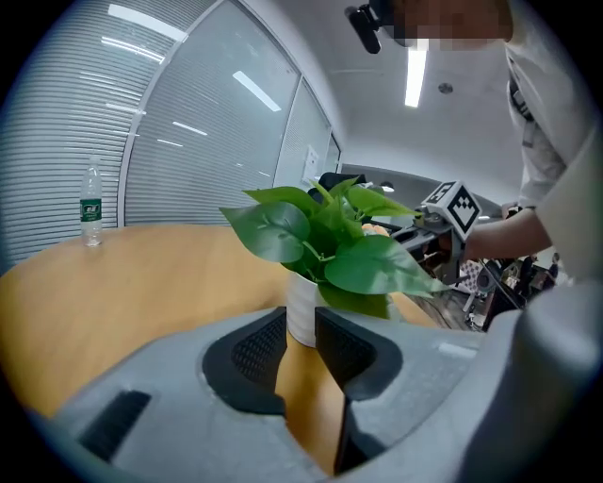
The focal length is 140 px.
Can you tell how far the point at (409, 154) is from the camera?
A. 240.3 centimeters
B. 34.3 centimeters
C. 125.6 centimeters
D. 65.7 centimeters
A.
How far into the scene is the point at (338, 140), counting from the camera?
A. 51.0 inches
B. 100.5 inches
B.
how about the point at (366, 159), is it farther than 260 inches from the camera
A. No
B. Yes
A.
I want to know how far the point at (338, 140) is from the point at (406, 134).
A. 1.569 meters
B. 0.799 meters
A.
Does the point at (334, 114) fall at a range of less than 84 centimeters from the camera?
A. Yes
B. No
B.
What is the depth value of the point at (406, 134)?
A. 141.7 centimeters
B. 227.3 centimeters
B.
